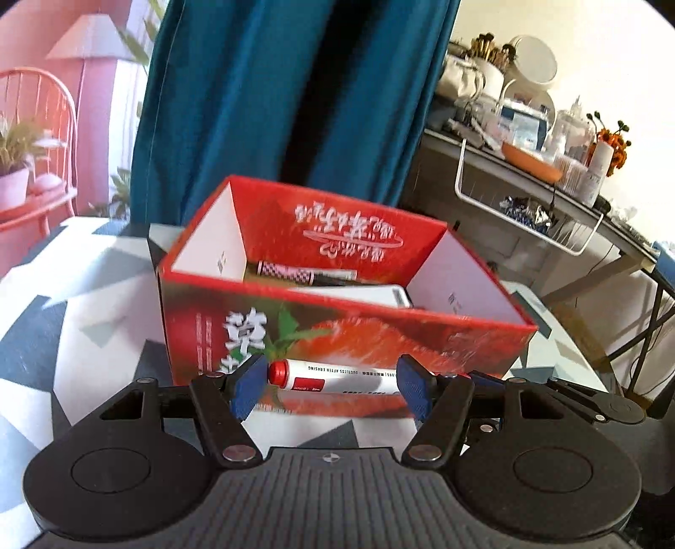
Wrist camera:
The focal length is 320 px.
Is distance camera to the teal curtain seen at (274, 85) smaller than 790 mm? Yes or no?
Yes

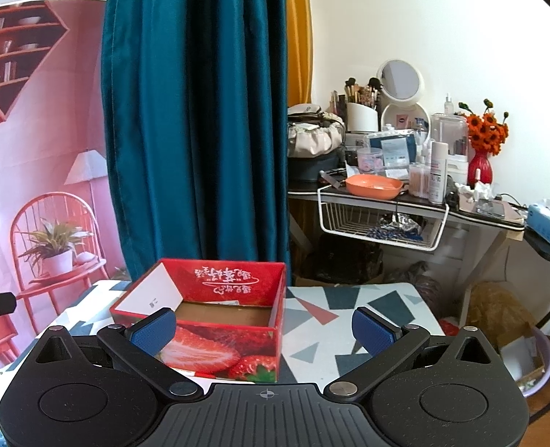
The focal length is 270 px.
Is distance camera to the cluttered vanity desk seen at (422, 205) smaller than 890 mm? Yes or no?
Yes

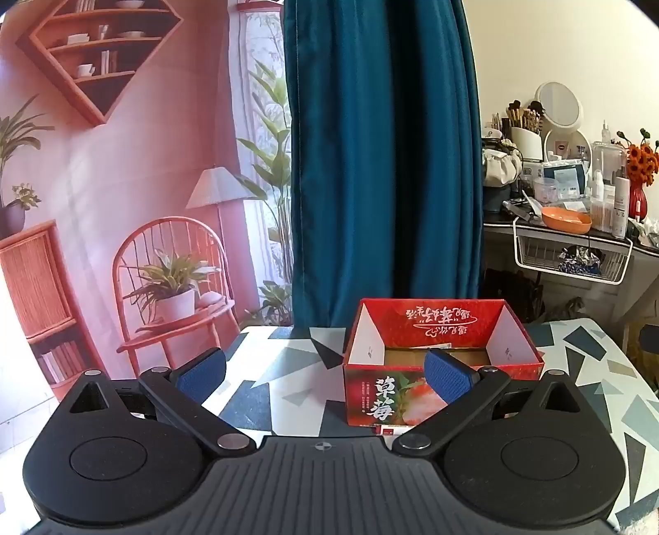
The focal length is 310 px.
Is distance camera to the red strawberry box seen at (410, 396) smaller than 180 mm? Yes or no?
No

